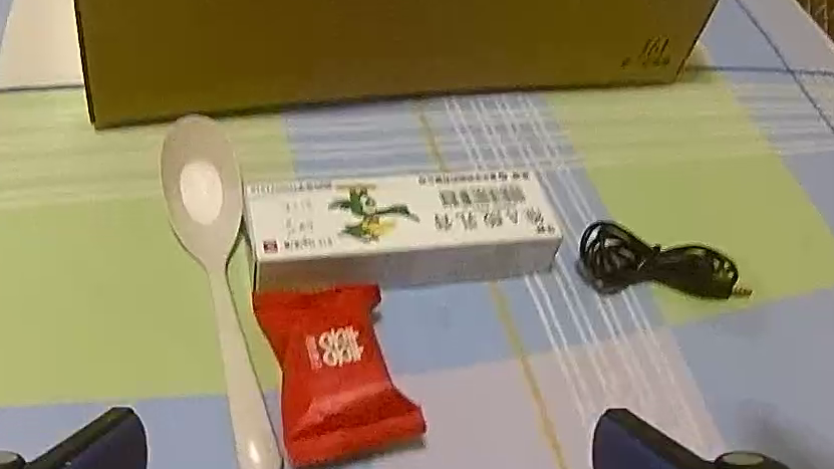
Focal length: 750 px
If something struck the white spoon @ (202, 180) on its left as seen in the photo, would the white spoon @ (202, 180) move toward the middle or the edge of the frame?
the middle
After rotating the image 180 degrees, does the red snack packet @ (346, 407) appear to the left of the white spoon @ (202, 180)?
yes
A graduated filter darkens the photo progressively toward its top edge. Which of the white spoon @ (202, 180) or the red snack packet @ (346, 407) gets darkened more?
the white spoon
